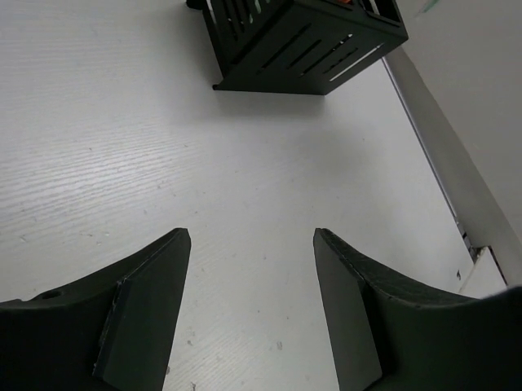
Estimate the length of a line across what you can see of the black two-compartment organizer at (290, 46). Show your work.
Actual size ≈ 20.7 cm
Opposite edges: (214, 47), (395, 47)
Size in pixels = 395 − 214 = 181 px
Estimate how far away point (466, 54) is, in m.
0.568
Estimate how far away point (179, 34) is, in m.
0.326
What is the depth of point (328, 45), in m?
0.316
